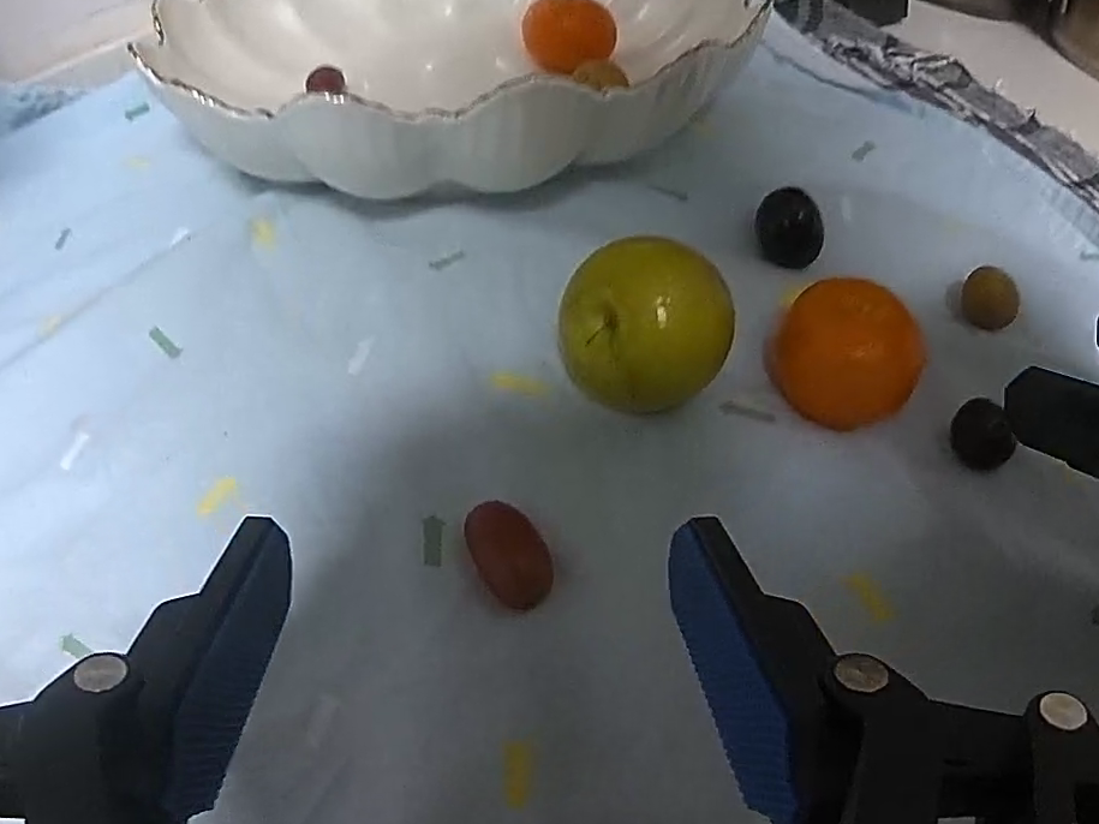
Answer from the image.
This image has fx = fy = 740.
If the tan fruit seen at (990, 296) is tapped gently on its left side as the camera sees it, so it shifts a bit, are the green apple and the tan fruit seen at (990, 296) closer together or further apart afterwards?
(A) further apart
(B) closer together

A

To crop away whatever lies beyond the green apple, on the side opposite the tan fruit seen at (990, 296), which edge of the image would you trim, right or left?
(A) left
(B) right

A

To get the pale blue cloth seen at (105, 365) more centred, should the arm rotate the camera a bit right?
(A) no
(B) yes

A

